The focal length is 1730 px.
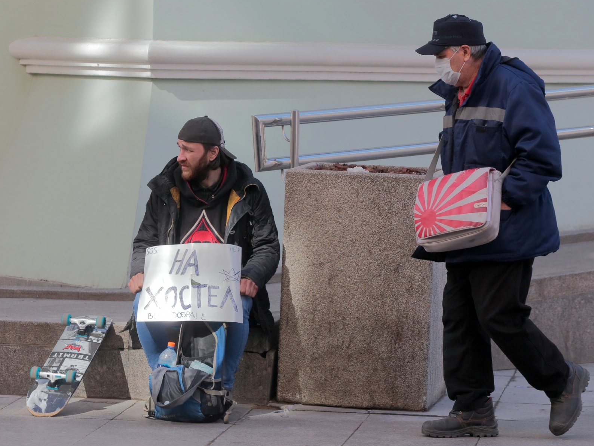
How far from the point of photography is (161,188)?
880 cm

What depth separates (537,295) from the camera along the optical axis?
10.3 m

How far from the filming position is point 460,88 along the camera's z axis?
294 inches

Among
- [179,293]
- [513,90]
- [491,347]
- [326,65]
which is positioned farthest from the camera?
[326,65]

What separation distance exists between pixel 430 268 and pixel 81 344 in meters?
1.84

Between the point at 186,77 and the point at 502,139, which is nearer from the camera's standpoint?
the point at 502,139

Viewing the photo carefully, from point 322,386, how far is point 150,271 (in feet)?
3.57

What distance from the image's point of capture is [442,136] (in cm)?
768

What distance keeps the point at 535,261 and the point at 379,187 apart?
3.37m

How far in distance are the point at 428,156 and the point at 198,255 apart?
5.09 metres

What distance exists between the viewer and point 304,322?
8.79 m

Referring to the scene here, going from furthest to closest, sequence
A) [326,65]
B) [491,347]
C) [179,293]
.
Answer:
[326,65] → [491,347] → [179,293]

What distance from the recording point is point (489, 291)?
7.22 m

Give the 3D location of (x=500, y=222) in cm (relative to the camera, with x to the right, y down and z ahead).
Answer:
(83, 0, 706)

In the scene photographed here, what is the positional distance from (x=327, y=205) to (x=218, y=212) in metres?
0.62

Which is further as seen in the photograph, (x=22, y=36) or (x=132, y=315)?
(x=22, y=36)

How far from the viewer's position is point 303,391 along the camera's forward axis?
8.86m

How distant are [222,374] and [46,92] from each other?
17.4 ft

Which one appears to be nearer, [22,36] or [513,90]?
[513,90]

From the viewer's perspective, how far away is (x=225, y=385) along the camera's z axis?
8.43 m

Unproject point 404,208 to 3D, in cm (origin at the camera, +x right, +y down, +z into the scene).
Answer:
(52, -7, 847)

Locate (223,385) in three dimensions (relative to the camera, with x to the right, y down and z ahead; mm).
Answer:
(-356, 787, 8399)

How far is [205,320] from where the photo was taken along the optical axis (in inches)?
321
